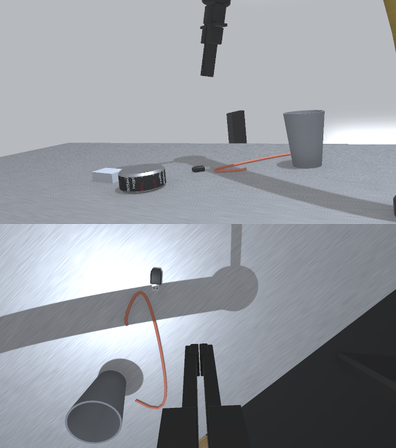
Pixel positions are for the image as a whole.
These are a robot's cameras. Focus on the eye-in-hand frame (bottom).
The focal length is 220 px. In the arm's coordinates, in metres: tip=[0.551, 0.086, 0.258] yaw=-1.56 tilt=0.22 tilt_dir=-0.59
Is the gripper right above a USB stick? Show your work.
USB stick: pixel (155, 279)
Spot straight below the gripper: (183, 307)
Offset right in the picture ≈ -0.043 m
Offset up in the picture ≈ 0.051 m
Picture right, in the arm's axes = (cos(yaw), sin(yaw)) = (cos(-1.56), sin(-1.56)) = (0.011, -1.000)
Picture up, in the arm's axes = (-sin(yaw), cos(yaw)) = (1.000, 0.011)
Move = offset right · picture right + offset up · picture up = -0.043 · (0.011, -1.000) + 0.051 · (1.000, 0.011) = (0.051, 0.044) m
Target = tip + move = (0.551, 0.086) + (0.051, 0.044) = (0.602, 0.130) m
Distance to move = √(0.051² + 0.044²) = 0.067 m
Lined up (within 0.02 m)? 0.067 ≥ 0.02, so no
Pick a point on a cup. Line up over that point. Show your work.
Cup: pixel (98, 415)
Spot straight below the gripper: (183, 307)
Offset right in the picture ≈ -0.162 m
Offset up in the picture ≈ -0.166 m
Picture right, in the arm's axes = (cos(yaw), sin(yaw)) = (cos(-1.56), sin(-1.56)) = (0.011, -1.000)
Picture up, in the arm's axes = (-sin(yaw), cos(yaw)) = (1.000, 0.011)
Move = offset right · picture right + offset up · picture up = -0.162 · (0.011, -1.000) + (-0.166) · (1.000, 0.011) = (-0.168, 0.160) m
Target = tip + move = (0.551, 0.086) + (-0.168, 0.160) = (0.383, 0.246) m
Distance to move = √((-0.168)² + 0.160²) = 0.232 m
Lined up already (within 0.02 m)? 0.232 ≥ 0.02, so no
